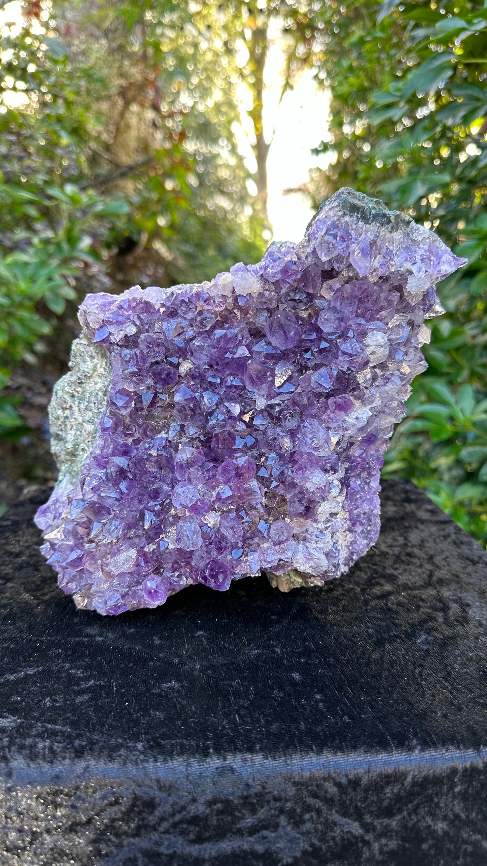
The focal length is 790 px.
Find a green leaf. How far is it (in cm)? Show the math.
Location: (429, 75)
Edges: (401, 95), (454, 55)
Apparent span = sqrt((454 - 401)**2 + (95 - 55)**2) = 66 px
Real span ~ 9.8 cm
Distance from the camera = focal length * real span / apparent span = 790 * 9.8 / 66 = 117.3 cm
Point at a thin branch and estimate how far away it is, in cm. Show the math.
Location: (116, 174)
Edges: (81, 189), (152, 158)
Apparent span = sqrt((152 - 81)**2 + (189 - 158)**2) = 77 px
Real span ~ 20.3 cm
Distance from the camera = focal length * real span / apparent span = 790 * 20.3 / 77 = 208.3 cm
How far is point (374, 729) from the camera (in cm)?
90.7
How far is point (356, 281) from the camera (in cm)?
101.9
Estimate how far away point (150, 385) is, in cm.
104.3
